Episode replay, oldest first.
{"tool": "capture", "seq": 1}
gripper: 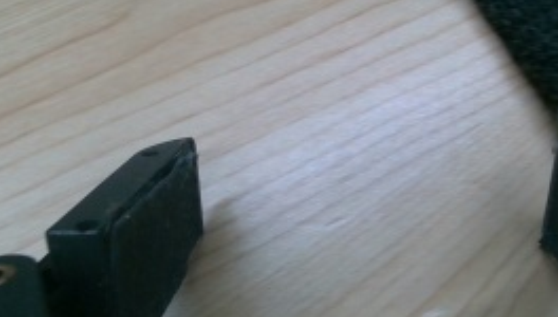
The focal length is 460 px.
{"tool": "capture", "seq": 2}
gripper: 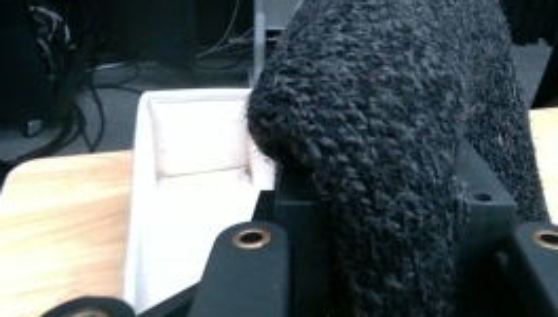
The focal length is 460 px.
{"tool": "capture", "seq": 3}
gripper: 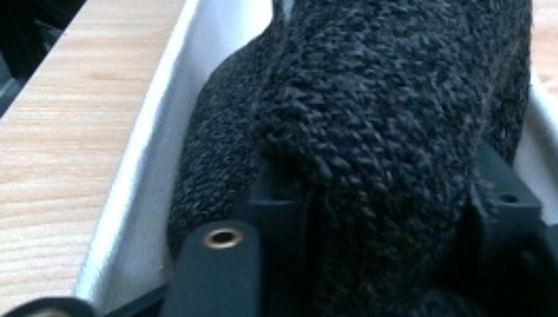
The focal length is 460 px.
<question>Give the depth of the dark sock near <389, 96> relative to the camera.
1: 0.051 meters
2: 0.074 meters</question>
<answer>2: 0.074 meters</answer>
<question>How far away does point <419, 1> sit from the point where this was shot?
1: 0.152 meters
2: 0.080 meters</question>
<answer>2: 0.080 meters</answer>
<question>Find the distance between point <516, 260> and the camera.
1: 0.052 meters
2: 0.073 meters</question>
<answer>2: 0.073 meters</answer>
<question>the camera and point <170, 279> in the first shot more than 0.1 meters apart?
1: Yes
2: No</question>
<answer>2: No</answer>
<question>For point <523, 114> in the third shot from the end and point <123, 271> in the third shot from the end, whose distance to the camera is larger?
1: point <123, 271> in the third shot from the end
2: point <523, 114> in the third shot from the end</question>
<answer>2: point <523, 114> in the third shot from the end</answer>
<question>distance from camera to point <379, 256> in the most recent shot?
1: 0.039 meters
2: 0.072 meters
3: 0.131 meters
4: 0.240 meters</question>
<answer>2: 0.072 meters</answer>
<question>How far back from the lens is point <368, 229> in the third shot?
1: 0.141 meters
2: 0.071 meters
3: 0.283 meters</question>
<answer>2: 0.071 meters</answer>
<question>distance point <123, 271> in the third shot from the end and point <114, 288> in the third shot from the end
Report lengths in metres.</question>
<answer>0.003 meters.</answer>
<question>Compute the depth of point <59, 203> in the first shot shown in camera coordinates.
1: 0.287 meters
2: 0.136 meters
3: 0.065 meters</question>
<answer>2: 0.136 meters</answer>
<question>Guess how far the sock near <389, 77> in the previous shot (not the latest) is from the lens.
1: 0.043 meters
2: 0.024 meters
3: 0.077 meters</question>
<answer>3: 0.077 meters</answer>
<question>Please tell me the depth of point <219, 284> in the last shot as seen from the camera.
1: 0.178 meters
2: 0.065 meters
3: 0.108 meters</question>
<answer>2: 0.065 meters</answer>
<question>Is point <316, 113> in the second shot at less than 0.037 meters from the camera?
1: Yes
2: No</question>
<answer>2: No</answer>
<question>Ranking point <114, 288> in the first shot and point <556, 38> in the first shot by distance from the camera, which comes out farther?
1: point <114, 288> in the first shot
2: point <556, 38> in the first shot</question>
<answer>2: point <556, 38> in the first shot</answer>
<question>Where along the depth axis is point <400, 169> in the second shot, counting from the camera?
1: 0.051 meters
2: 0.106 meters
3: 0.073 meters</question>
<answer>3: 0.073 meters</answer>
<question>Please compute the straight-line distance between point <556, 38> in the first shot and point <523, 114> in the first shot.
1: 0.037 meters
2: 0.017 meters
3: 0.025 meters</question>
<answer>1: 0.037 meters</answer>
